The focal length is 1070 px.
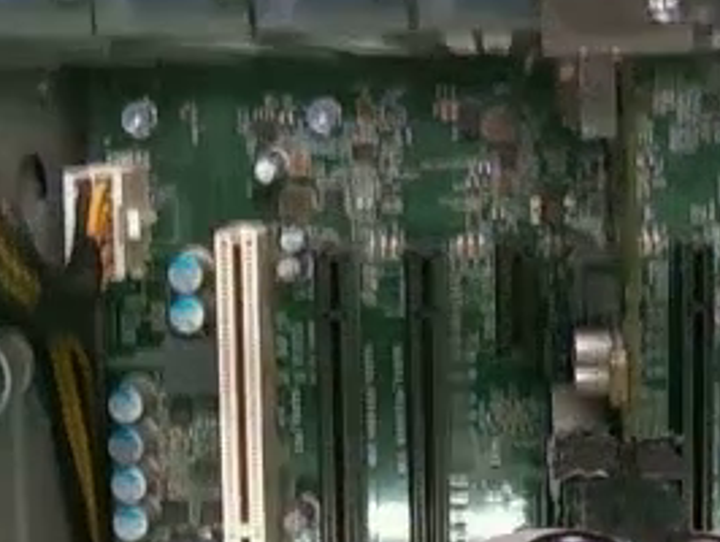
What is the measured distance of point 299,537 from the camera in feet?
0.860

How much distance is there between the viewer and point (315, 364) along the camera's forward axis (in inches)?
10.07

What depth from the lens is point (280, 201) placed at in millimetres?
252

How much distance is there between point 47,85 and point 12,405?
6.8cm

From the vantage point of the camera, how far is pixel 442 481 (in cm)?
25.8

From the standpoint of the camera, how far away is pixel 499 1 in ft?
0.435

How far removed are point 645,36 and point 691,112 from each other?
112 millimetres

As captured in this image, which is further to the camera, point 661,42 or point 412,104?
point 412,104

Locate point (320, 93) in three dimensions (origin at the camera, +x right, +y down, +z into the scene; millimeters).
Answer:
(-9, -41, 248)

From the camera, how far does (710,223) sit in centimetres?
24.1

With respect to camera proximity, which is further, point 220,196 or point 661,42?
point 220,196

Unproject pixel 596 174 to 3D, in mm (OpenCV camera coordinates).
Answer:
(55, -22, 242)

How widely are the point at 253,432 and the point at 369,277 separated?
0.042m

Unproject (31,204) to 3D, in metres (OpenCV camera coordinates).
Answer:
(-0.069, -0.015, 0.242)

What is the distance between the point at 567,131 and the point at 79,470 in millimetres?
134

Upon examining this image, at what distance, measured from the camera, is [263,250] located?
0.248 metres

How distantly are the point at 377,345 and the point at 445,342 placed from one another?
1.6 centimetres

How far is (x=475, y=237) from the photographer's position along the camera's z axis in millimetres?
248

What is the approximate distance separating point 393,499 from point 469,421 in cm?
2.6

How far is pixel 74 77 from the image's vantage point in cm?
25.4
